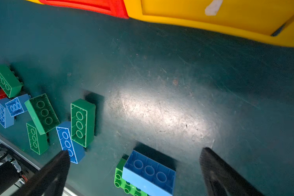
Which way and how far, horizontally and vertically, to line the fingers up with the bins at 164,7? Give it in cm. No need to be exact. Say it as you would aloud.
Three centimetres to the right; nine centimetres up.

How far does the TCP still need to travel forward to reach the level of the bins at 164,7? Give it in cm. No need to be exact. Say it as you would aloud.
Five centimetres.

